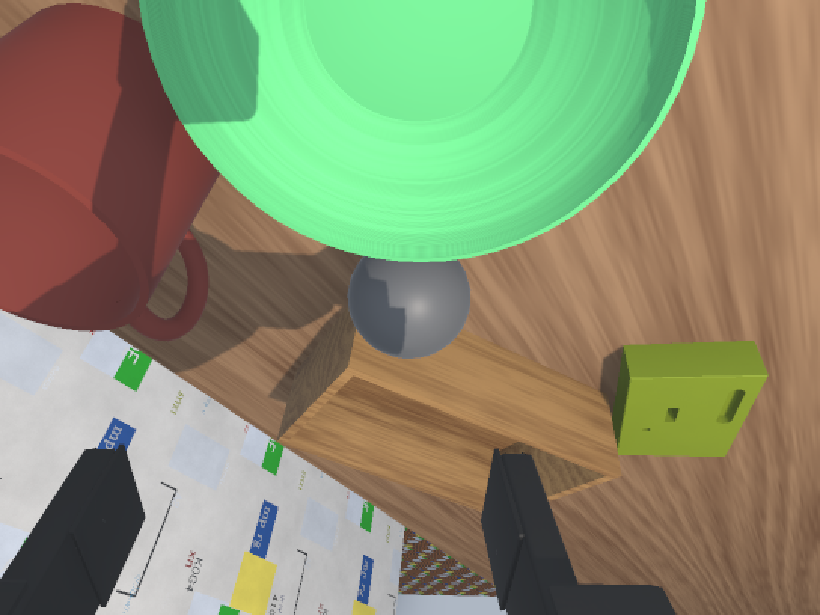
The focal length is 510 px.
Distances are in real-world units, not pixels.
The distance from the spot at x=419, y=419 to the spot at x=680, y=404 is 17 cm.
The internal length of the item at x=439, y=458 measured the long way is 16 cm.
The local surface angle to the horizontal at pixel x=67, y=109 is 90 degrees.
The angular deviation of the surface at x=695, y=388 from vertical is 90 degrees.
